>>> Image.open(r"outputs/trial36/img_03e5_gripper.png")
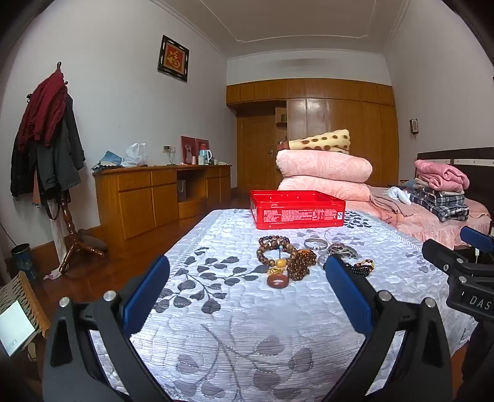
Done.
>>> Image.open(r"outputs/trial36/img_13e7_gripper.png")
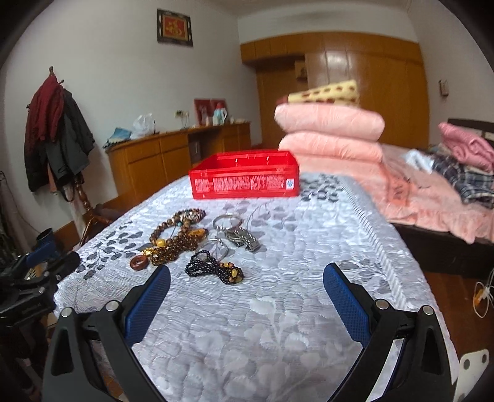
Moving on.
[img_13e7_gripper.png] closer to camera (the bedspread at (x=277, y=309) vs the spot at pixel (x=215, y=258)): bedspread at (x=277, y=309)
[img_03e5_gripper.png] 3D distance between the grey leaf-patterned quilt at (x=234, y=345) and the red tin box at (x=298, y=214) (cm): 36
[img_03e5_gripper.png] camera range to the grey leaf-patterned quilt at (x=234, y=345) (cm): 13
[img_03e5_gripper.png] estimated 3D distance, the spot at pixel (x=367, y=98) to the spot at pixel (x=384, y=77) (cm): 81
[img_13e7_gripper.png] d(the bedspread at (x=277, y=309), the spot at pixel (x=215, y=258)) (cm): 11
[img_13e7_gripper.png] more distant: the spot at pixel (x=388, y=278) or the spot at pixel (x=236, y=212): spot at pixel (x=236, y=212)
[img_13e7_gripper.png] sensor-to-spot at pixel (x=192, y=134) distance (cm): 208
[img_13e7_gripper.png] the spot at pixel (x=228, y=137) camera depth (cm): 250
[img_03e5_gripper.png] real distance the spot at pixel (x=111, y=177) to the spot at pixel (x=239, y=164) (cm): 343
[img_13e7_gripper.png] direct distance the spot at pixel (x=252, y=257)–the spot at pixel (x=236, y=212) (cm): 13
